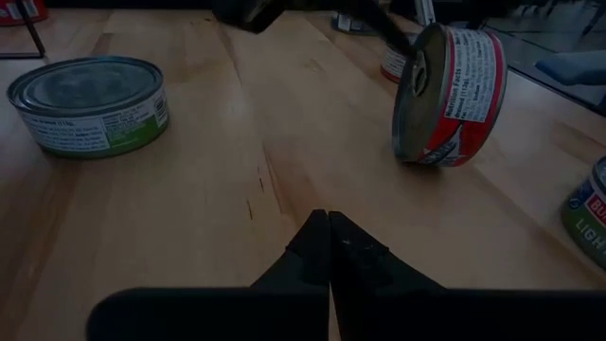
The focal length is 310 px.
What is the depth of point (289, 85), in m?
0.29
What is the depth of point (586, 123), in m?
0.28
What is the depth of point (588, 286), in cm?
14.8
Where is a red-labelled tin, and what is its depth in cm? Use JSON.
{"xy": [450, 95], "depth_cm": 15.8}
